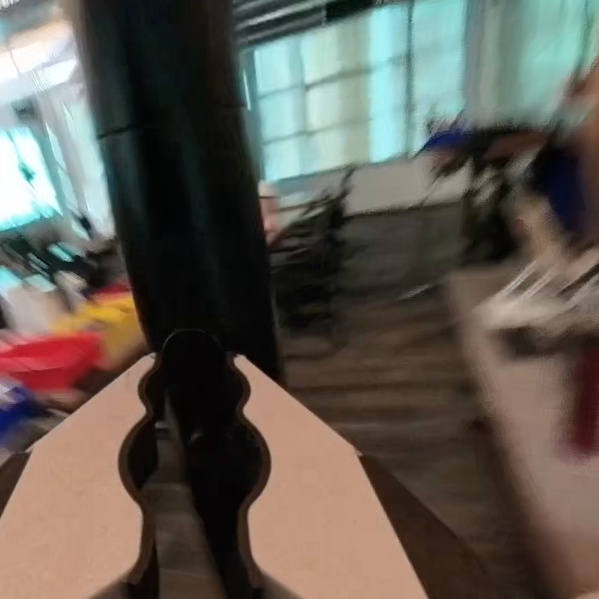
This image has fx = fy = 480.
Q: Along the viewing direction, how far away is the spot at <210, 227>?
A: 0.152 meters.
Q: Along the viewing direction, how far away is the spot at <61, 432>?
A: 0.087 meters.
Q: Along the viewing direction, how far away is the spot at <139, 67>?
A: 0.139 meters.
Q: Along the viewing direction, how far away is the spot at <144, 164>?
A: 0.145 meters.
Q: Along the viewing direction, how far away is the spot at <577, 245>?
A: 1.953 meters.
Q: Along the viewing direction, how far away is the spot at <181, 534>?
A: 1.742 meters.
